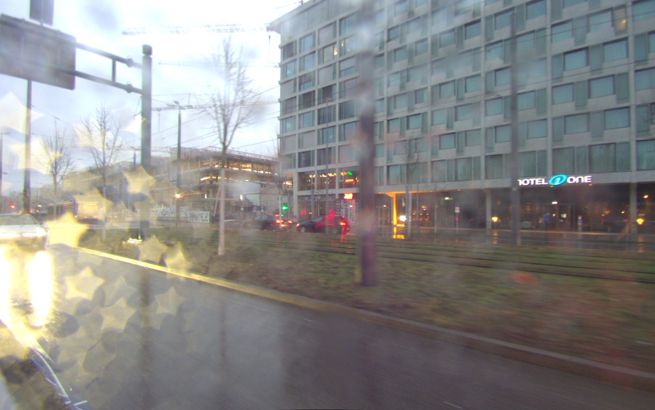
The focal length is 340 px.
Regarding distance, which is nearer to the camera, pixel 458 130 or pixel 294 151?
pixel 458 130

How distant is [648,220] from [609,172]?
5127 millimetres

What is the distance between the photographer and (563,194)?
32.2m

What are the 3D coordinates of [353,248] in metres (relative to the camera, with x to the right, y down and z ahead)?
(1.20, 1.66, 13.15)

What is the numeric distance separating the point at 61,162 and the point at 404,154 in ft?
108

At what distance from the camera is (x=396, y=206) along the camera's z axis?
144 ft

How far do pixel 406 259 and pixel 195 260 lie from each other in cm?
586

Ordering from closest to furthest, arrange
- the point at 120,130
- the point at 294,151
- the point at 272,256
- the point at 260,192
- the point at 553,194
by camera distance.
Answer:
the point at 272,256, the point at 120,130, the point at 553,194, the point at 294,151, the point at 260,192

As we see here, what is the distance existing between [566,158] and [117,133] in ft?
118

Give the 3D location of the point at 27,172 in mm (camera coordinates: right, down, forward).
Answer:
(-22766, -2343, 26264)

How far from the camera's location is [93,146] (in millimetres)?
16065

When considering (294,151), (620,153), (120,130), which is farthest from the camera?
(294,151)

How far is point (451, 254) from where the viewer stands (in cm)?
1056

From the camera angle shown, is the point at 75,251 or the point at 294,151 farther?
the point at 294,151

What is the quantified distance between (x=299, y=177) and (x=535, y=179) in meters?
33.8

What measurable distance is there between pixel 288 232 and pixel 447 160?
21925mm

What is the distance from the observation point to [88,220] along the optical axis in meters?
45.3

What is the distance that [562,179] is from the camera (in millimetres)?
30322

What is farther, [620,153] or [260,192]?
[260,192]

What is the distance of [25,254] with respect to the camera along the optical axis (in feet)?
47.1

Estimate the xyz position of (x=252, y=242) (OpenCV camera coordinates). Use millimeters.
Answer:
(-3168, 1699, 15507)

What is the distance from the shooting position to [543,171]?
31.5 m

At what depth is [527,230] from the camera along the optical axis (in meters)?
34.1
